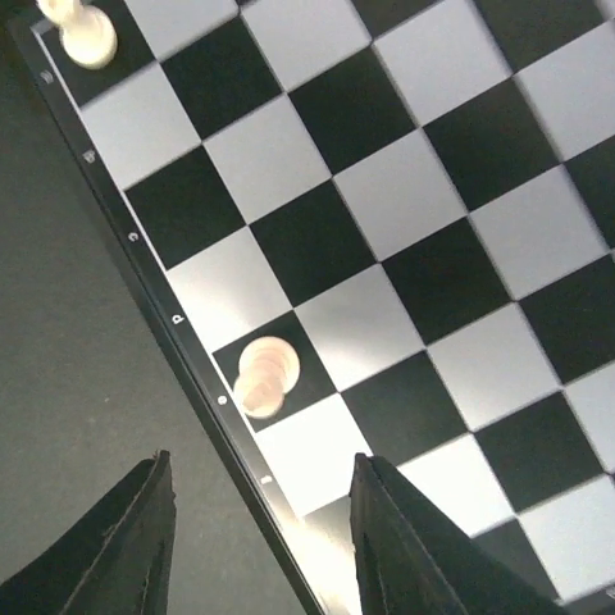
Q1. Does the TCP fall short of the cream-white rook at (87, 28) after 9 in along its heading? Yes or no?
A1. no

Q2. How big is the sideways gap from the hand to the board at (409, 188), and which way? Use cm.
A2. right by 4.7 cm

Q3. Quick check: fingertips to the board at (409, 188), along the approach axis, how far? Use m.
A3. 0.090 m

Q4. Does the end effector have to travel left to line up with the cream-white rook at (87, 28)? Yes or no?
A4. yes

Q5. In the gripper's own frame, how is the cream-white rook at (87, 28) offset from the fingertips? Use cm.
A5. left by 5.6 cm; up by 8.3 cm; forward by 10.8 cm

